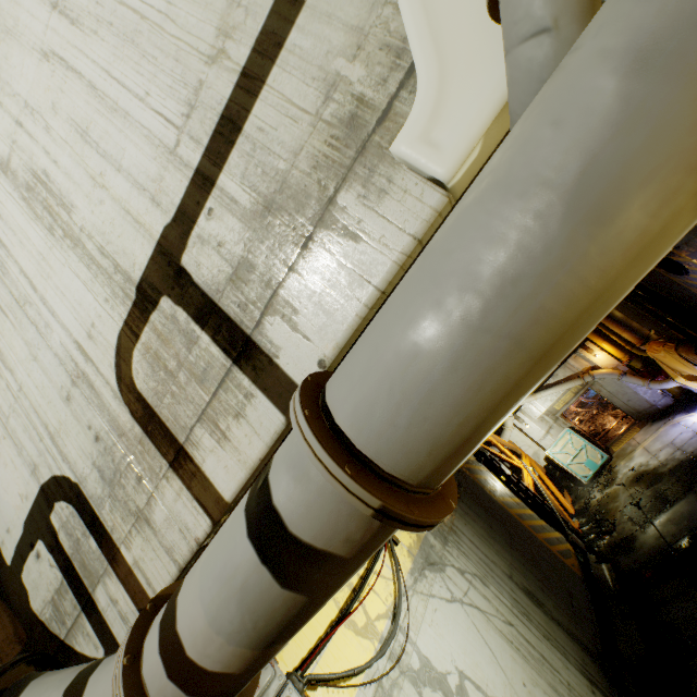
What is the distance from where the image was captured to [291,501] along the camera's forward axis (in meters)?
1.08

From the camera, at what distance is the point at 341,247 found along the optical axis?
5.30 ft

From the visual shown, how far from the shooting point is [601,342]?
1559cm

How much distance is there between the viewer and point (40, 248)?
269cm

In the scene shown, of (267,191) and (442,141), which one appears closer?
(442,141)

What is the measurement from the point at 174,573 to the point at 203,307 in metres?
1.68

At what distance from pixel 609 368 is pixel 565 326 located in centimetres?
1866

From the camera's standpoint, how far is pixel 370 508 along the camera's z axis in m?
0.91

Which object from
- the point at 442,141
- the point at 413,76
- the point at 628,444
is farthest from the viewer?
the point at 628,444

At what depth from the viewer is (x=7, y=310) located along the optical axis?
2951 millimetres

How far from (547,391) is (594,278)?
18.3m

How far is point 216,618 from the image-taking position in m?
1.22

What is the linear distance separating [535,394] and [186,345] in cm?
1796

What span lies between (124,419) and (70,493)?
3.06 feet

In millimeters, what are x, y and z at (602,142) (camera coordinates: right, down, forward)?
(519, -421, 711)

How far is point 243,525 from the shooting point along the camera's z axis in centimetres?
122

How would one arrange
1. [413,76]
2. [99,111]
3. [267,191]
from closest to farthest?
[413,76]
[267,191]
[99,111]

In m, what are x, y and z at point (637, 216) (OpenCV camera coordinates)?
(0.60, -0.28, 0.73)

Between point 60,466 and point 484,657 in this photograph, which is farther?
point 484,657

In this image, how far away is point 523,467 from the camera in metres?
15.3

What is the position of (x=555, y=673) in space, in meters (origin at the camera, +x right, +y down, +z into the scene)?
(3.68, 5.77, 6.18)

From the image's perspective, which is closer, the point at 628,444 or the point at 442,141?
the point at 442,141

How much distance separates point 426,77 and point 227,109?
1119mm
